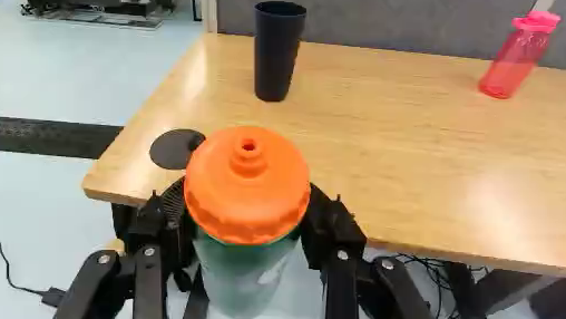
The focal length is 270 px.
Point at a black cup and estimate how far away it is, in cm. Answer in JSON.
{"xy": [277, 52], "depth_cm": 46.5}
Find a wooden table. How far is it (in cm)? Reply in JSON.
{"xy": [379, 138], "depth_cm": 46.6}
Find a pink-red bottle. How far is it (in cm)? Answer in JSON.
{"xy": [518, 55], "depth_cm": 51.5}
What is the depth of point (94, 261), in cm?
11.6
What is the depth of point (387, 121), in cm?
50.4
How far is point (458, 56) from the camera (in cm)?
75.1
